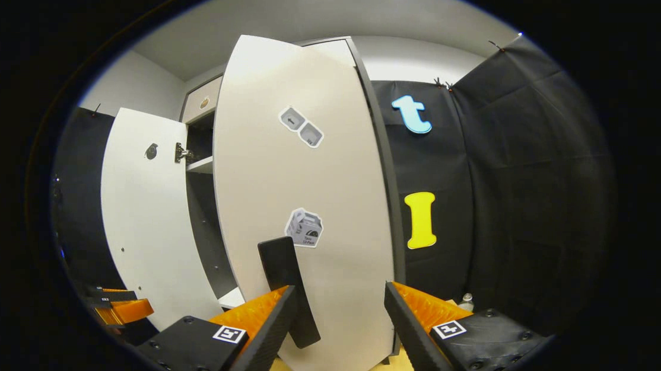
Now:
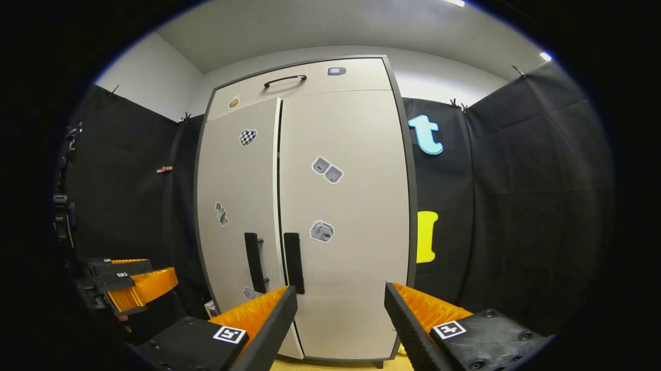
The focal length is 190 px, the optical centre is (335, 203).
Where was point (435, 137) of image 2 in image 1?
[422, 116]
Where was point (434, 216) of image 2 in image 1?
[431, 196]
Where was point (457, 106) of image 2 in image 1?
[442, 84]
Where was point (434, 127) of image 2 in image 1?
[420, 106]
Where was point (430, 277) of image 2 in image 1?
[434, 262]
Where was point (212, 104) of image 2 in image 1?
[185, 108]
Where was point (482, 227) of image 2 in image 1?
[482, 205]
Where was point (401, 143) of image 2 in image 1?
[370, 118]
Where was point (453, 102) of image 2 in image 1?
[437, 81]
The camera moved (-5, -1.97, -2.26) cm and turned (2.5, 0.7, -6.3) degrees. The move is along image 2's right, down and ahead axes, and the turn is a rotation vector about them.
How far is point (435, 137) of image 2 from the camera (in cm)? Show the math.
Match in image 1: (422, 116)
Lens distortion: too large to triangulate
Depth ≈ 94.5 cm
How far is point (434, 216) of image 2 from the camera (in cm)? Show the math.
Match in image 1: (431, 196)
Lens distortion: too large to triangulate
Depth ≈ 91.9 cm
